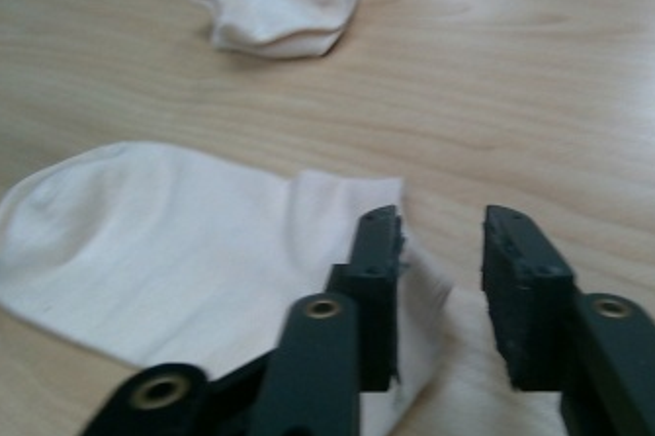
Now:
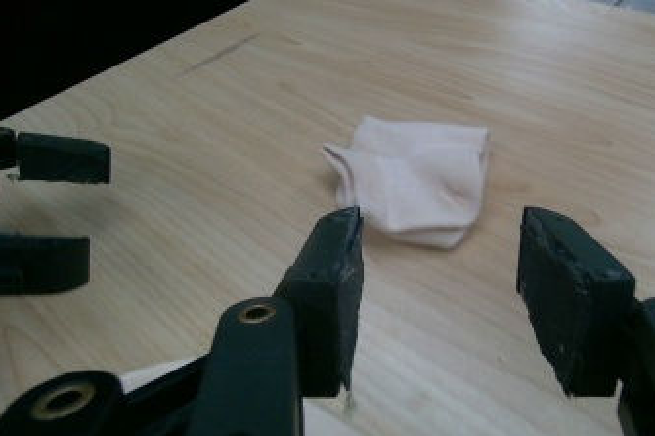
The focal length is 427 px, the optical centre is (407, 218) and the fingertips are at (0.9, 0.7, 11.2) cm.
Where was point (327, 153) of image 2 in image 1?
out of view
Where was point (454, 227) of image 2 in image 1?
[323, 30]
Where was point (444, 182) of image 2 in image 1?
out of view
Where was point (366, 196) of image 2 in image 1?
[233, 17]
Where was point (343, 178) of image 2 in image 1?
[211, 12]
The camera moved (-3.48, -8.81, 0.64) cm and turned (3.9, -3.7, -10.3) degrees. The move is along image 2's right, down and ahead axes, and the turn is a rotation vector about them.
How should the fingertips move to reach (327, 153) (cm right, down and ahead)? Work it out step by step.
Same point in image 1: out of view, so can't triangulate
Depth by eye ≈ 24.3 cm
Right of the camera = (x − centre x) × depth / focal length = (327 − 407) × 24.3 / 427 = -4.6 cm
Down from the camera = (y − centre y) × depth / focal length = (153 − 218) × 24.3 / 427 = -3.7 cm
Offset = (right, down, depth) − fingertips = (-4.6, -3.7, 24.3) − (0.9, 0.7, 11.2) = (-5.5, -4.4, 13.1) cm
Would closing now pinch that exact spot? no
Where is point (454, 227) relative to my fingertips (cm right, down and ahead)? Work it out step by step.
Same point in image 1: (323, 30)
Lens distortion: small
Without the rotation = (323, 30) rotated by (-3.9, 3.7, 10.3) degrees = (384, 56)
Disparity in y = 56 − 227 = -171 px
Pixels from centre = 56 − 218 = -162 px
Depth = (focal length × move down − pixels from centre × move ahead) / disparity = (427 × (-8.81) − (-162) × 0.64) / (-171) = (-3761.87 − (-103.68)) / (-171) = -3658.19 / (-171) = 21.4 cm
Right of the camera = (x − centre x) × depth / focal length = (454 − 407) × 21.4 / 427 = 2.4 cm
Down from the camera = (y − centre y) × depth / focal length = (227 − 218) × 21.4 / 427 = 0.5 cm
Offset = (right, down, depth) − fingertips = (2.4, 0.5, 21.4) − (0.9, 0.7, 11.2) = (1.5, -0.2, 10.2) cm
Would closing now pinch that exact spot? no
